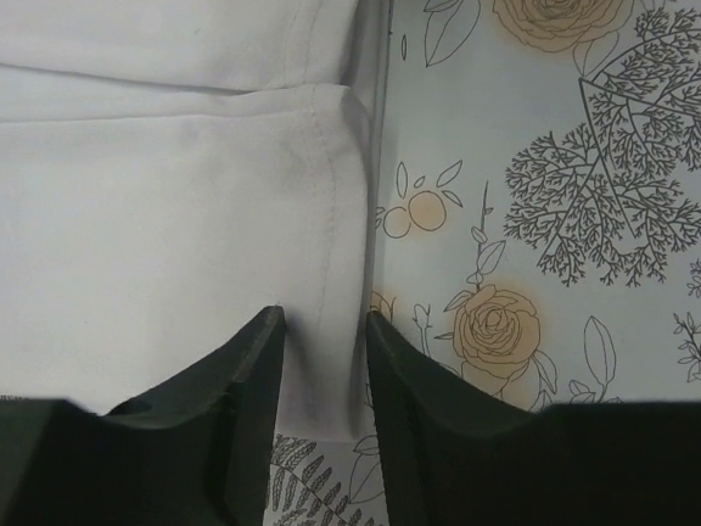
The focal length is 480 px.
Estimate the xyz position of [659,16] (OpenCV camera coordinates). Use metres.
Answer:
(0.090, -0.072, 0.142)

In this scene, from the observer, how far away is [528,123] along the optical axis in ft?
0.482

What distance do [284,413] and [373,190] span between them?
0.083 meters

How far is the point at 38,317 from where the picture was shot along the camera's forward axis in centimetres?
16.8

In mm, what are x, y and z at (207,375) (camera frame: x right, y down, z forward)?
(-27, 22, 90)

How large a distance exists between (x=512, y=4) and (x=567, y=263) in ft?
0.265

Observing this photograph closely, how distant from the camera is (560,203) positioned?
0.146 m

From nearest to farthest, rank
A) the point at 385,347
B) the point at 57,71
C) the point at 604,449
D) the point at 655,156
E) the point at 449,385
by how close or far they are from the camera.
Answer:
the point at 604,449 → the point at 449,385 → the point at 385,347 → the point at 655,156 → the point at 57,71

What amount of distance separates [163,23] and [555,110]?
5.21 inches

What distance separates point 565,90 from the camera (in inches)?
5.73

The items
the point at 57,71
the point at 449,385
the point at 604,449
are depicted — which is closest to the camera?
the point at 604,449

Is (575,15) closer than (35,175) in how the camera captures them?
Yes

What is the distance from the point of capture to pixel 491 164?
0.148 metres

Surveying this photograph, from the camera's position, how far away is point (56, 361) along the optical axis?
16.7 cm

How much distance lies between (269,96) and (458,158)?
0.212ft

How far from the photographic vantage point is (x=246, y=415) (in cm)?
6.8

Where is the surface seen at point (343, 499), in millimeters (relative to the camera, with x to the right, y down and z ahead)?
(-2, 77, 155)

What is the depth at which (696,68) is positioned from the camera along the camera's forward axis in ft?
0.463

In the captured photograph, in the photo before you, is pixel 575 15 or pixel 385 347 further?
pixel 575 15

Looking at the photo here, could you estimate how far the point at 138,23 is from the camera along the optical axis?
0.162 m

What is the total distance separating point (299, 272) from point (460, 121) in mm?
69

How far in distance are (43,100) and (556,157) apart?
0.177 m
